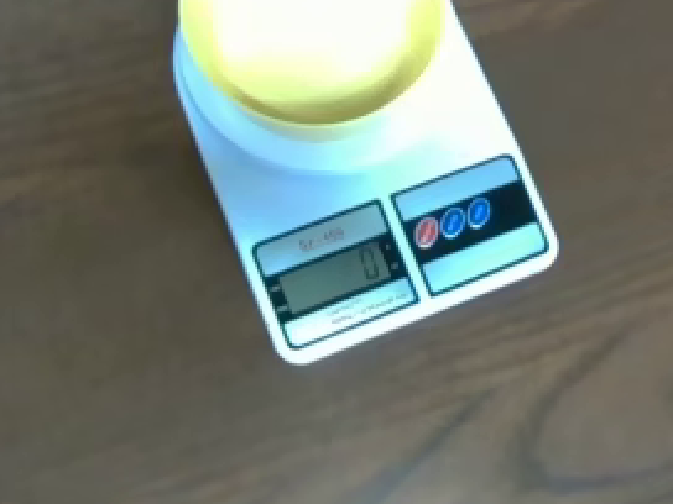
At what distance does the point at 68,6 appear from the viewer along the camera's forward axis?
45.5 centimetres

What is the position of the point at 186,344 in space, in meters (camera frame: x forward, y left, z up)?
(0.401, 0.072, -0.046)

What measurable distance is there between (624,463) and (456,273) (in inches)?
4.99

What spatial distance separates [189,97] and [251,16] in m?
0.052

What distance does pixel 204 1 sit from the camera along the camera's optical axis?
37.8 centimetres

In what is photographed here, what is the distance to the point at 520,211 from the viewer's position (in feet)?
1.325

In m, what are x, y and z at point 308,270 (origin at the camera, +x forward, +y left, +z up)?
(0.393, 0.013, -0.009)

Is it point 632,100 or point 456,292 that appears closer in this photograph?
point 456,292

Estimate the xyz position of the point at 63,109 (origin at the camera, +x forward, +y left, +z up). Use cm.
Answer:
(43.7, 14.1, 7.4)

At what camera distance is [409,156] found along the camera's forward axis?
40.8 cm

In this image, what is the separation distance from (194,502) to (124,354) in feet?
0.259

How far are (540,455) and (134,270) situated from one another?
0.221 metres

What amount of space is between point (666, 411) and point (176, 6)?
13.37 inches

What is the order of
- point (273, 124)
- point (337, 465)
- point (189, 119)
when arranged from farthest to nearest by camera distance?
point (189, 119) → point (337, 465) → point (273, 124)

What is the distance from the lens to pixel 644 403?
0.393 meters

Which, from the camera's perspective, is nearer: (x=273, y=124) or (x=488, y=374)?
(x=273, y=124)

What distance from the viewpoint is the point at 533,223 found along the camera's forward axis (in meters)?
0.404

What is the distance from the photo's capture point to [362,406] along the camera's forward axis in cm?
39.3

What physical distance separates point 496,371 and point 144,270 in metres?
0.183

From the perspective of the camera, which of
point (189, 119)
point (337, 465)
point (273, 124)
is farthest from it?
point (189, 119)

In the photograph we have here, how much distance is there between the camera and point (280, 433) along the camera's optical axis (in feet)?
1.277

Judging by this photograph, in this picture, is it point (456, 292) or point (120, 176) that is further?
point (120, 176)

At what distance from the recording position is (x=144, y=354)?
1.312ft
